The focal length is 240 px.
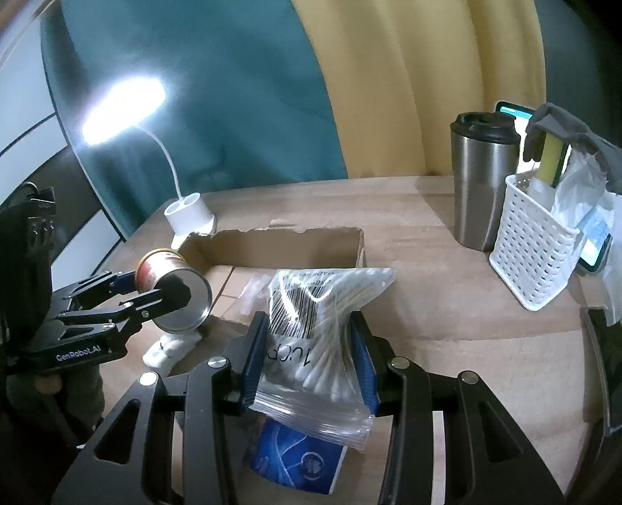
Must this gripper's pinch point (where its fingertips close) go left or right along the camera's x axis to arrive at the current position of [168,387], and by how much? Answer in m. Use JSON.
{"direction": "left", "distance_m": 0.049}

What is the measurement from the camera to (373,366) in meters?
0.07

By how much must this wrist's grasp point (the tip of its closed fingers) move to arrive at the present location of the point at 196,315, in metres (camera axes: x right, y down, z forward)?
(-0.086, 0.010, 0.035)

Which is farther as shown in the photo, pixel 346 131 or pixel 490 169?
pixel 346 131

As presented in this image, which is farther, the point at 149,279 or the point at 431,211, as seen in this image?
the point at 431,211

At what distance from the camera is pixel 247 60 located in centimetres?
32.3

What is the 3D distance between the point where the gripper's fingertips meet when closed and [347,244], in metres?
0.14

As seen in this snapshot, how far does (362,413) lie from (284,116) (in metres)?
0.47

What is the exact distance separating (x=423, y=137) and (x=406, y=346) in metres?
0.36

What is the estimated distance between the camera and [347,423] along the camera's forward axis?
0.09m

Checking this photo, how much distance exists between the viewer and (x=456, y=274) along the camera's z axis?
245 mm

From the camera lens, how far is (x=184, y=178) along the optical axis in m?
0.60

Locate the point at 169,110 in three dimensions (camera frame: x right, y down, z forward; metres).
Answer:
(-0.338, -0.351, 0.429)

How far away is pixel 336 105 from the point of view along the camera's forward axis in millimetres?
364

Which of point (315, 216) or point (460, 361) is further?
point (315, 216)

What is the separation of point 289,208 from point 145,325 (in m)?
0.34

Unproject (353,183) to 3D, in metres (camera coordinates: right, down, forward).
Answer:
(0.090, -0.145, 0.467)

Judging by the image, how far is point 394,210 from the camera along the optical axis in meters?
0.37

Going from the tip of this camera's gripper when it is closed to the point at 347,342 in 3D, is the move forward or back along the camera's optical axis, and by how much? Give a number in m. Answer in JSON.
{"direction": "back", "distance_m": 0.028}

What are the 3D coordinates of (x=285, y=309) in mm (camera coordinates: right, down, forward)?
(-12, 27, 116)

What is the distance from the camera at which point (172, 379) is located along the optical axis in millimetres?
66

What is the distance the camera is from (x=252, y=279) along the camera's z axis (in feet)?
0.84

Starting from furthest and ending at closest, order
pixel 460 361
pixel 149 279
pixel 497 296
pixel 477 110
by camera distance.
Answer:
1. pixel 477 110
2. pixel 497 296
3. pixel 460 361
4. pixel 149 279

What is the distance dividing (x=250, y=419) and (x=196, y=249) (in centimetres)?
25.9

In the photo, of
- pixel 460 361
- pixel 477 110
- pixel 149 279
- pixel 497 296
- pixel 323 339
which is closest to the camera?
pixel 323 339

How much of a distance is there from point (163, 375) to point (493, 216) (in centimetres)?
43.1

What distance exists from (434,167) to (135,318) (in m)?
0.51
